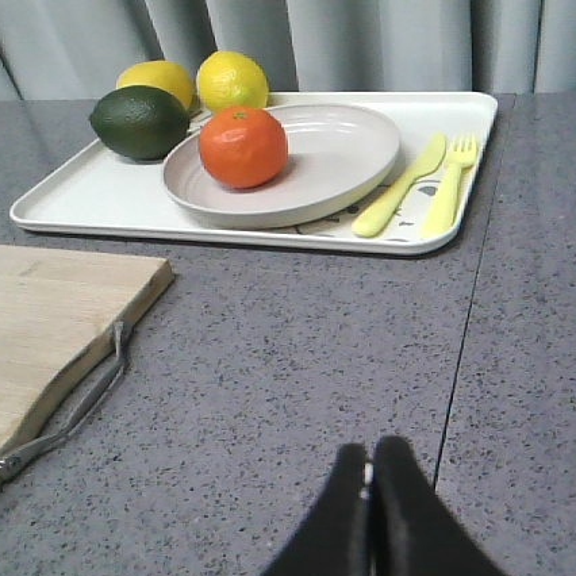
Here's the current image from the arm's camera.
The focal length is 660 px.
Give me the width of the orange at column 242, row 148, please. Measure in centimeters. About 6.9 cm
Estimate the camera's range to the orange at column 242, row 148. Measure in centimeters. About 52.3 cm
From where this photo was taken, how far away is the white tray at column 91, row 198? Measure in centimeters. About 58.1 cm
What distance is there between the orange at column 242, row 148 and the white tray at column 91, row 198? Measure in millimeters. About 157 mm
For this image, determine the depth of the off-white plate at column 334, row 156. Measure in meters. About 0.586 m
